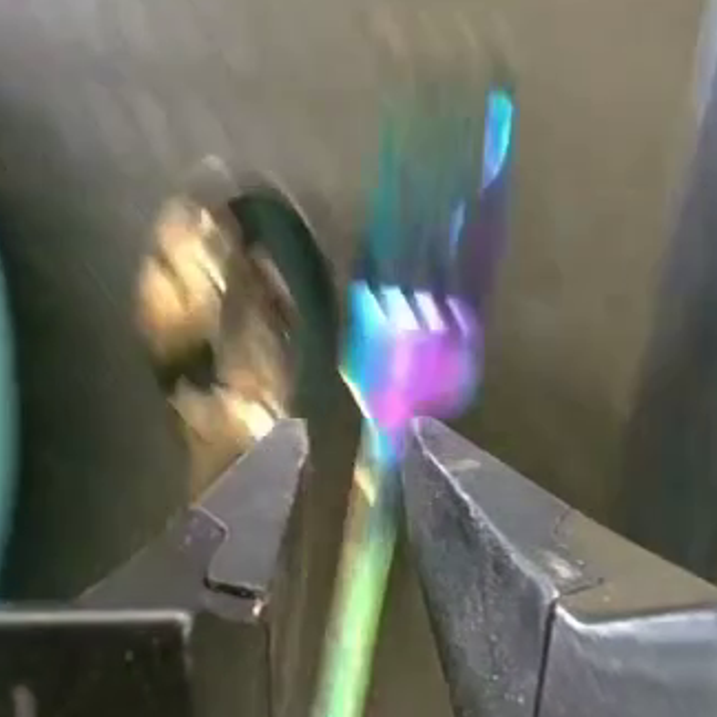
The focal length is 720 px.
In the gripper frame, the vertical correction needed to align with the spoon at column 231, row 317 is 1 cm up.
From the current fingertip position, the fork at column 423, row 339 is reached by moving 1 cm right, 1 cm up and 3 cm forward.
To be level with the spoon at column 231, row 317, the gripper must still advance 4 cm.
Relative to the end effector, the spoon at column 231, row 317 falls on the left.
